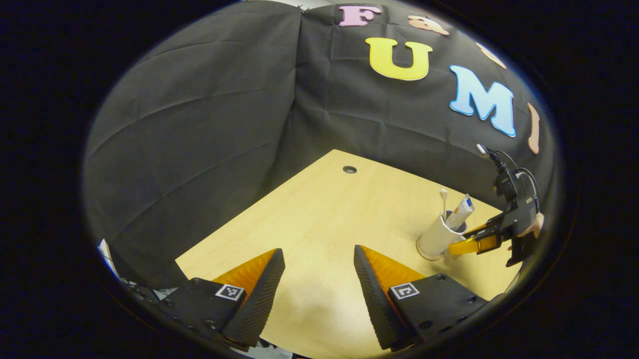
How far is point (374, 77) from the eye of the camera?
42.9 cm

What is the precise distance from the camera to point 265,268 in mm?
93

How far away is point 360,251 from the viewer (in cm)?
12.6

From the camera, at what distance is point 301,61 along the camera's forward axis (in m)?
0.509

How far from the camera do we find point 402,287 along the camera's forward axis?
2.34 inches

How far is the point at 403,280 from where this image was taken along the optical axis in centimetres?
7.1

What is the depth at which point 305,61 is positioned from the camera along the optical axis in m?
0.504

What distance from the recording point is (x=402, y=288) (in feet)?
0.191
